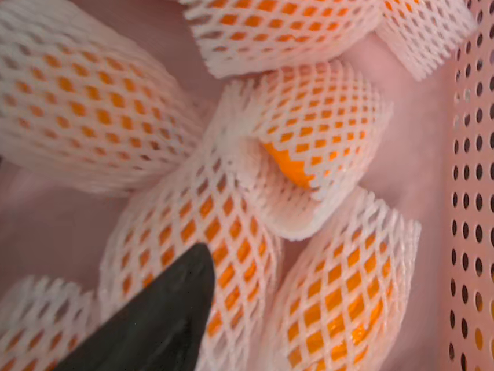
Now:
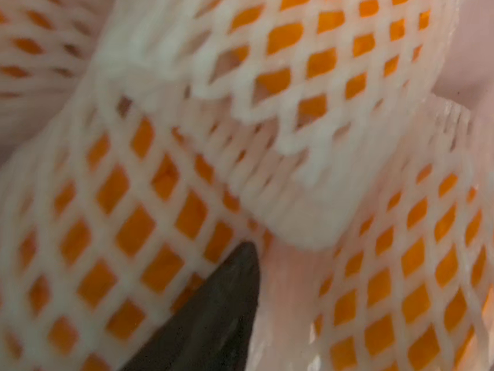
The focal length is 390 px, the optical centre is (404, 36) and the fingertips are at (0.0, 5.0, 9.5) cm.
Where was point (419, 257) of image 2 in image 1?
[356, 257]
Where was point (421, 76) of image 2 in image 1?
[357, 165]
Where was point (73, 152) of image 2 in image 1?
[191, 188]
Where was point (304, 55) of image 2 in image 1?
[314, 139]
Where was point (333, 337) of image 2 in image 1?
[309, 300]
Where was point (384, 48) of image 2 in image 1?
[344, 142]
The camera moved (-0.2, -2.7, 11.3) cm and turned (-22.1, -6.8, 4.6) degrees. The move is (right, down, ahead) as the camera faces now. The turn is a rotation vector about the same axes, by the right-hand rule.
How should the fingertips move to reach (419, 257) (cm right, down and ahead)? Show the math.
Same point in image 1: (356, 257)
Lens distortion: small
Without the rotation = (356, 257) rotated by (22.1, 6.8, -4.6) degrees = (416, 87)
Disparity in y = 87 - 257 = -170 px
Pixels from centre = 87 - 36 = 51 px
Depth = (focal length * move down - pixels from centre * move ahead) / disparity = (390 * (-2.7) - 51 * 11.3) / (-170) = (-1053 - 576.3) / (-170) = -1629.3 / (-170) = 9.6 cm
Right of the camera ~ 0.4 cm
Down from the camera ~ 5.1 cm
From the fingertips = (right, down, depth) - fingertips = (0.4, 5.1, 9.6) - (0.0, 5.0, 9.5) = (0.4, 0.1, 0.1) cm
Between the fingers? yes
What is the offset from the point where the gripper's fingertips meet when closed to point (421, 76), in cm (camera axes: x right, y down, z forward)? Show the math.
Same point in image 1: (357, 165)
Lens distortion: small, but non-square pixels can throw off triangulation
Depth ~ 10.0 cm
Right of the camera = (x - centre x) * depth / focal length = (421 - 404) * 10.0 / 390 = 0.4 cm
Down from the camera = (y - centre y) * depth / focal length = (76 - 36) * 10.0 / 390 = 1.0 cm
From the fingertips = (right, down, depth) - fingertips = (0.4, 1.0, 10.0) - (0.0, 5.0, 9.5) = (0.4, -4.0, 0.5) cm
Between the fingers? no
